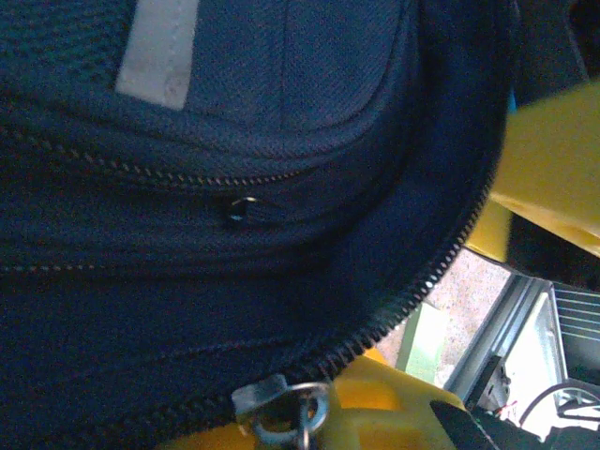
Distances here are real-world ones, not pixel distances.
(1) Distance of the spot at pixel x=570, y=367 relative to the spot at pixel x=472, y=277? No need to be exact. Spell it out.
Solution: Four hundred sixteen millimetres.
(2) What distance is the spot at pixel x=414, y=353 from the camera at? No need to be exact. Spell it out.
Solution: Three hundred sixteen millimetres.
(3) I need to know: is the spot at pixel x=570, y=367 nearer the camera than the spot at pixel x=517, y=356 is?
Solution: No.
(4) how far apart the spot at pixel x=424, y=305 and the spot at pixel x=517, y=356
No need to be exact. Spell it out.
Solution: Two hundred eighty-seven millimetres.
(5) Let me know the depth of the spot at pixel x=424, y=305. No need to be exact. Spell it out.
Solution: Three hundred twenty-five millimetres.
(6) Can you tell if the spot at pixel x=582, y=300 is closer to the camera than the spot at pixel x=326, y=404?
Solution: No.
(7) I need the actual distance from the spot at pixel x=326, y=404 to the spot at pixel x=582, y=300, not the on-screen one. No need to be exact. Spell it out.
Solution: Six hundred seventy-four millimetres.
